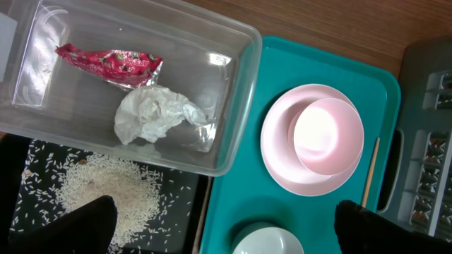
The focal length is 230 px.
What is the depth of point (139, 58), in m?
0.32
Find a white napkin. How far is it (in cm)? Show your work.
Position in the image: (154, 109)
Edges: (114, 126), (187, 100)
Apparent span = √((187 - 114)² + (126 - 100)²) = 77 px
Real span ≈ 10.3 cm
Distance = focal length × real span / apparent span = 230 × 10.3 / 77 = 30.8 cm
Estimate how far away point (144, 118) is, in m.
0.30
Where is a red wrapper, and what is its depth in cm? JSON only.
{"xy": [128, 68], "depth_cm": 32.1}
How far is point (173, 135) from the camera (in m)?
0.36
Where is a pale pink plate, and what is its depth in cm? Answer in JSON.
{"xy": [297, 179], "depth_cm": 38.8}
